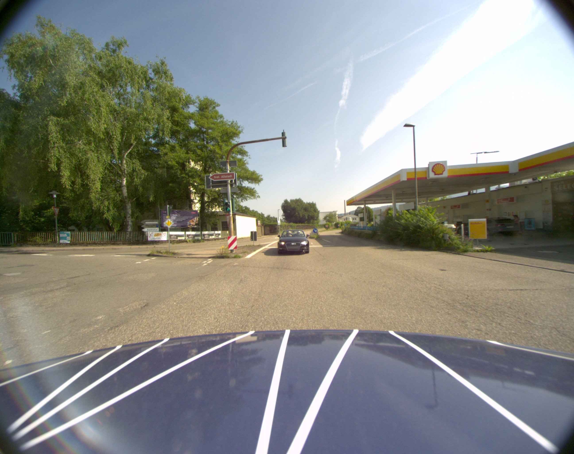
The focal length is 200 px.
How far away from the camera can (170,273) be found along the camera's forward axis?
7709 mm

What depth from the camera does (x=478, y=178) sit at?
1421 centimetres

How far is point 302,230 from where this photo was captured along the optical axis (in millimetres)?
67726

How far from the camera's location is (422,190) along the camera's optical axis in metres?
19.3

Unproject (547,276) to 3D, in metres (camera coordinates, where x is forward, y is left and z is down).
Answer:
(6.10, -7.83, 1.44)

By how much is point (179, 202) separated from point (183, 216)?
952cm

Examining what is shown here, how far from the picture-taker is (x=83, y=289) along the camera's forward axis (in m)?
5.78

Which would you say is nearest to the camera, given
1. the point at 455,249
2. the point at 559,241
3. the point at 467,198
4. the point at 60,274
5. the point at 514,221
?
the point at 60,274

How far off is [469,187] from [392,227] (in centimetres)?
1032

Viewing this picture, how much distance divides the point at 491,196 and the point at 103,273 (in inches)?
1129

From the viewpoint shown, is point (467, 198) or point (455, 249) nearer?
point (455, 249)

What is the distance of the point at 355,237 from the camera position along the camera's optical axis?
2632cm

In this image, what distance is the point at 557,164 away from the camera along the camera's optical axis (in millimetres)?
11621

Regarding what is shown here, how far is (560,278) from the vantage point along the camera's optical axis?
591cm

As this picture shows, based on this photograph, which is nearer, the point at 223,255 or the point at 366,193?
the point at 223,255

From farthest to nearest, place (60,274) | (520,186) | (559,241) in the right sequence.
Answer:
(520,186) → (559,241) → (60,274)

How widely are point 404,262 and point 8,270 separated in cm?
1621

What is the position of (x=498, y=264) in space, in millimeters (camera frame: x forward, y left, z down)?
(7971, -8319, 1373)

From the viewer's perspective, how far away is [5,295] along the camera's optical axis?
524cm

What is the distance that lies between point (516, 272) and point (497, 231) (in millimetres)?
12665

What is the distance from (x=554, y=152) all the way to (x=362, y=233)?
14.8 m

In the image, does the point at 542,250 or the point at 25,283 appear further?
the point at 542,250

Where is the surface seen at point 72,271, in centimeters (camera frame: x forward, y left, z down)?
(797, 854, 166)
